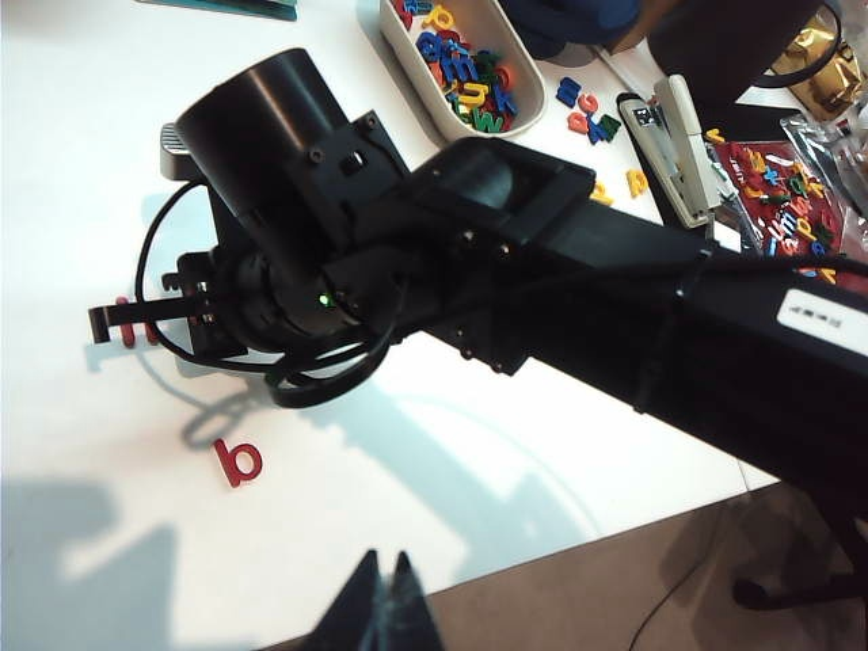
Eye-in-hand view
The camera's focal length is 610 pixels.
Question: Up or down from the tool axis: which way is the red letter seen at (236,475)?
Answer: down

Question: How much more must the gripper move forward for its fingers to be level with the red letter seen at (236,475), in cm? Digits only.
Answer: 22.9

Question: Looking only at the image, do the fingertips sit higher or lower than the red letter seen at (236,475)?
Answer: lower

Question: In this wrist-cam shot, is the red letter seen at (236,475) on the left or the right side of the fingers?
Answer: left

